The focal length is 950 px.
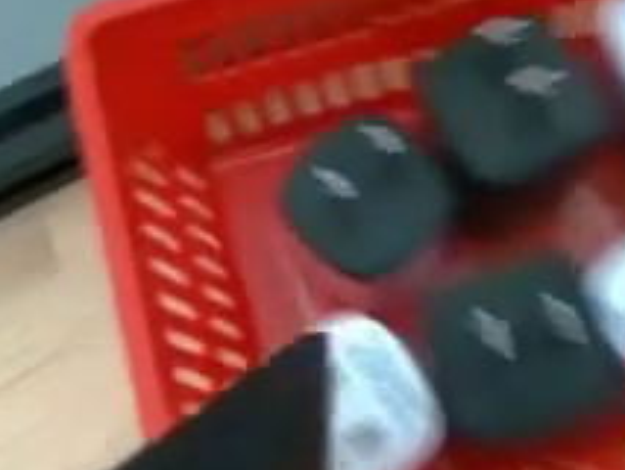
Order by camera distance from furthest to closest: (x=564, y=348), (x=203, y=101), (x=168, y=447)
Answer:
(x=203, y=101), (x=564, y=348), (x=168, y=447)

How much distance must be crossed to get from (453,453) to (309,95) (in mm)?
85

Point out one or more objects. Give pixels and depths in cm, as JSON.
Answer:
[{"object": "tray", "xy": [154, 221], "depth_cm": 17.5}]

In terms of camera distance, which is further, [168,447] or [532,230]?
[532,230]

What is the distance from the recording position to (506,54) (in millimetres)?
179

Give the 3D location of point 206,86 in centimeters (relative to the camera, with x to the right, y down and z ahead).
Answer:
(-2.1, -3.1, 19.9)

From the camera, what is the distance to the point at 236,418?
8.4 centimetres

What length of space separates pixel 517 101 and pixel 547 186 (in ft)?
0.057

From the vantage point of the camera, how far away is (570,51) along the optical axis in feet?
0.592

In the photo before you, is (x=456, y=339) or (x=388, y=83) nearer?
(x=456, y=339)

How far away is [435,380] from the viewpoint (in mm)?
169

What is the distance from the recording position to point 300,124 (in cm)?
21.7

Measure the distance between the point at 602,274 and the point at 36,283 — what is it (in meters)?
0.125

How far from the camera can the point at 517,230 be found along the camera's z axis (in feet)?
0.661

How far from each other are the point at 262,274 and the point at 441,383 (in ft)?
0.196

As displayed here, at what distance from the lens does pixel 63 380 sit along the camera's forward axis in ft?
0.697

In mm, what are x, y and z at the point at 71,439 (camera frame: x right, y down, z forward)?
(-50, 43, 208)

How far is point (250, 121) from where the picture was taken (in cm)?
21.3
